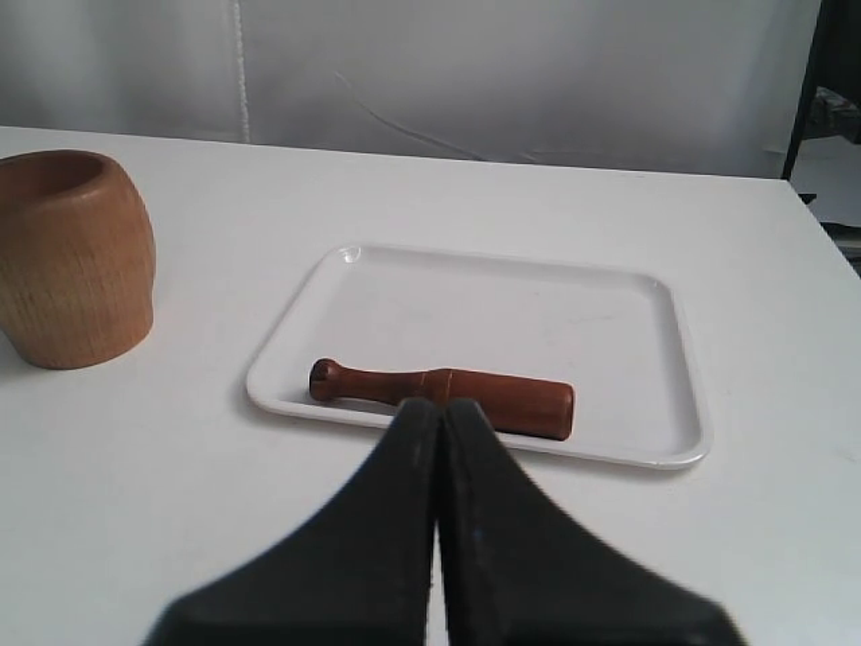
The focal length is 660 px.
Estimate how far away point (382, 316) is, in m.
0.469
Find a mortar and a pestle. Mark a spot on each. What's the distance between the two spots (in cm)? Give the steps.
Mortar: pixel (71, 256), depth ≈ 36.6 cm
Pestle: pixel (517, 403), depth ≈ 35.6 cm
Offset in the image plane ≈ 25.5 cm
Depth offset = 36.6 - 35.6 = 1.0 cm
Distance = √(offset in the image plane² + depth offset²) = √(25.5² + 1.0²) = 25.5 cm
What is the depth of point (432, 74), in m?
0.781
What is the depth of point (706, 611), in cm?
5.5
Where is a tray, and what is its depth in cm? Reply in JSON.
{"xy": [511, 304], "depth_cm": 48.6}
